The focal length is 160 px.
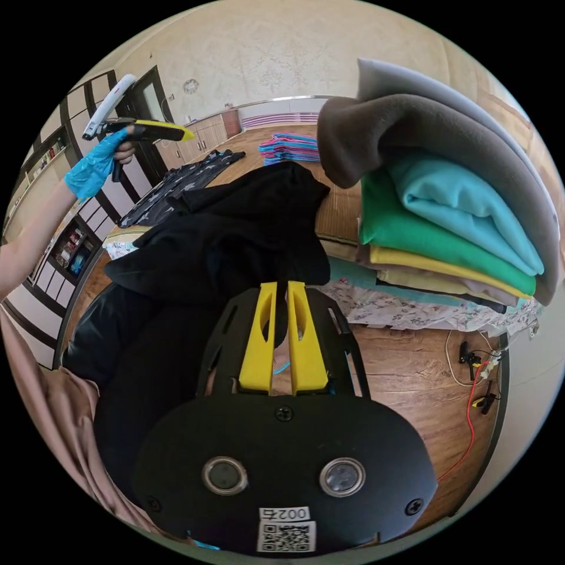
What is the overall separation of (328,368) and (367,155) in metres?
0.128

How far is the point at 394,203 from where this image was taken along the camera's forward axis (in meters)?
0.119

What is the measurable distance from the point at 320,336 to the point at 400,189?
0.412 ft

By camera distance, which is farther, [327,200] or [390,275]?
[327,200]

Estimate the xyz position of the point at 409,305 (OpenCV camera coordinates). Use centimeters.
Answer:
(30.7, 5.1, 33.6)

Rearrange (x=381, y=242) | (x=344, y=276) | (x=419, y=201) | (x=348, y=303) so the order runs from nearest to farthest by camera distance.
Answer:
(x=419, y=201), (x=381, y=242), (x=344, y=276), (x=348, y=303)

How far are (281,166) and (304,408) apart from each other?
0.510m

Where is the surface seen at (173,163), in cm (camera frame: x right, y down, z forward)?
(-151.7, -164.9, 155.4)

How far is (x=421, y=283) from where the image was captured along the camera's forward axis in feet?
0.635

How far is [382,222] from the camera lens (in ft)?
0.415

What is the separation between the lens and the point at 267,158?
1.655 ft

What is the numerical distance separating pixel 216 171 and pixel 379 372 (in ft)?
3.731

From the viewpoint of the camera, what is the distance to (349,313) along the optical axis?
43.2 cm

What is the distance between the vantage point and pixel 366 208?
5.60 inches

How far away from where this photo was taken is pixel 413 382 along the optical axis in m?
0.537

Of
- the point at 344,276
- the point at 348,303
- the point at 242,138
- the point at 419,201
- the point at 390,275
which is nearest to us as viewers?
the point at 419,201

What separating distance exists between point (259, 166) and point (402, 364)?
3.430 feet

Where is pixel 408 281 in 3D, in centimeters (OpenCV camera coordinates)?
(17.9, -0.6, 20.0)

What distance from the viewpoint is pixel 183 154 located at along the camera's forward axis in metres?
1.450

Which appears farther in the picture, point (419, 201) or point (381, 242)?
point (381, 242)

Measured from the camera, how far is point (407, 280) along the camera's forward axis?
20.0cm

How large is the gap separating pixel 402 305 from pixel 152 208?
35.66 inches

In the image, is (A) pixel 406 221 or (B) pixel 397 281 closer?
(A) pixel 406 221
